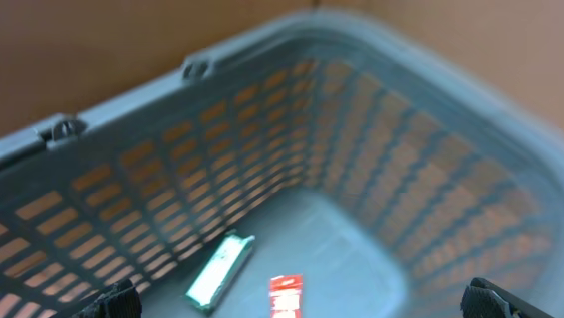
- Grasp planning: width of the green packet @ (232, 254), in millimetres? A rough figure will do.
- The estimated width of the green packet @ (232, 254) is 39 millimeters.
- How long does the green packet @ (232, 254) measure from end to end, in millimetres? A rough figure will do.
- The real-world length of the green packet @ (232, 254) comes to approximately 96 millimeters.
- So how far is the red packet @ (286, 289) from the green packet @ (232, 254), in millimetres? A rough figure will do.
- Going straight from the red packet @ (286, 289) to the green packet @ (232, 254) covers 80 millimeters.
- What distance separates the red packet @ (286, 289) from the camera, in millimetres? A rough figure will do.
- The z-distance from the camera to the red packet @ (286, 289) is 412 millimeters.
